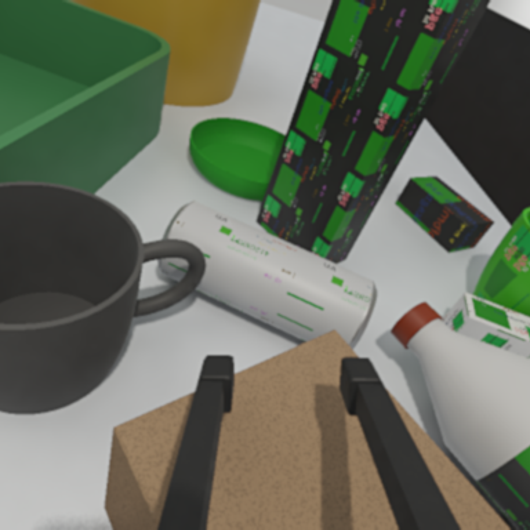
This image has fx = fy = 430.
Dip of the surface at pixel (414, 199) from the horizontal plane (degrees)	90
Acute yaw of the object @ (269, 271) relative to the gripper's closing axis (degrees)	19
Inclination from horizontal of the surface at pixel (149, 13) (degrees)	88
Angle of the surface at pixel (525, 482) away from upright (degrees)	13
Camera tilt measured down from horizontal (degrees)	39
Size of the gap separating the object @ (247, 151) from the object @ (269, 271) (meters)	0.08
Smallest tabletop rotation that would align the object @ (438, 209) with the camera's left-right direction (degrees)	60
